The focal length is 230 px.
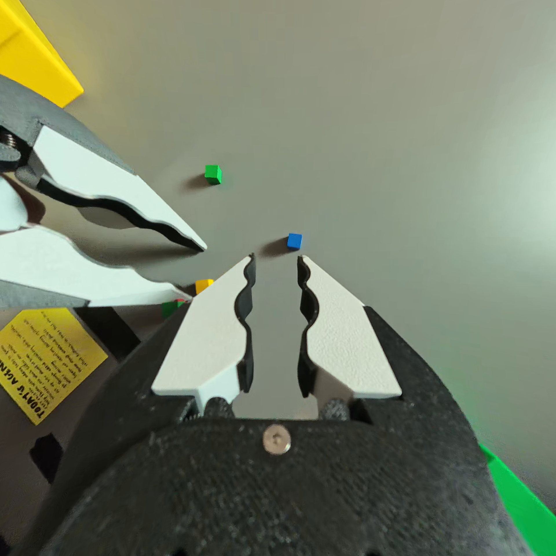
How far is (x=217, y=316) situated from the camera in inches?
3.44

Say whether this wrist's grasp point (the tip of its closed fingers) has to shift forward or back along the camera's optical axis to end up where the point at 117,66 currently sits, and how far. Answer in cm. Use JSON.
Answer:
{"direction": "forward", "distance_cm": 4.3}

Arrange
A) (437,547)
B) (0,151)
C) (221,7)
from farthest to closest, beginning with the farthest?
(221,7) → (0,151) → (437,547)

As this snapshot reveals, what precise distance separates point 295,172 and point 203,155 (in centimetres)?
7.6

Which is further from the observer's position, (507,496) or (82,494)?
(507,496)

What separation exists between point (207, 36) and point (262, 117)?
85mm

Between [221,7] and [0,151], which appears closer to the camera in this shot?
[0,151]

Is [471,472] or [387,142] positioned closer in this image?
[471,472]

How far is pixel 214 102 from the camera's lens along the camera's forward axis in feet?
0.626

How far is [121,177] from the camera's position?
0.425 feet

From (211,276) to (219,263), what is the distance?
12 mm

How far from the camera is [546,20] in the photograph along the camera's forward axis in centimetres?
18.1

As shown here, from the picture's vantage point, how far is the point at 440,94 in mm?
182

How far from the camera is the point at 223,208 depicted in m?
0.186

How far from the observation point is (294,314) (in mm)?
180

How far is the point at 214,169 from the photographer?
178mm

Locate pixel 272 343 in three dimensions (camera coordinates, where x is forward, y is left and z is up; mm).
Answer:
(179, 4, -50)

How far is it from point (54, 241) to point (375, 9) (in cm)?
28.1

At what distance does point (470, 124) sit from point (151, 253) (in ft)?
0.884

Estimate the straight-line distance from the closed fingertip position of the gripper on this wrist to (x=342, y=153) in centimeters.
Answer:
10.3

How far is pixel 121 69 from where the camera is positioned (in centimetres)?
19.5

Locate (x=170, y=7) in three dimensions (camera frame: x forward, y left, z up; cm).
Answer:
(19.6, 9.0, 22.8)

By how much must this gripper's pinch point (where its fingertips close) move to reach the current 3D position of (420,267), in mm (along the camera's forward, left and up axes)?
(25, -108, -7)

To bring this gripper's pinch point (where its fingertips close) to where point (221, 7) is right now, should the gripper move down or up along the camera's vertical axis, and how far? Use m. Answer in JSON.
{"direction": "up", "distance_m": 0.211}

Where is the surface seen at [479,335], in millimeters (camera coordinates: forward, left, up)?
(172, -149, -43)

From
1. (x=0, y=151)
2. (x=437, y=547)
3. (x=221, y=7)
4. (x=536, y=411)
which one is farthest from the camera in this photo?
(x=221, y=7)

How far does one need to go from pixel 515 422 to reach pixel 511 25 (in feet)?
0.989
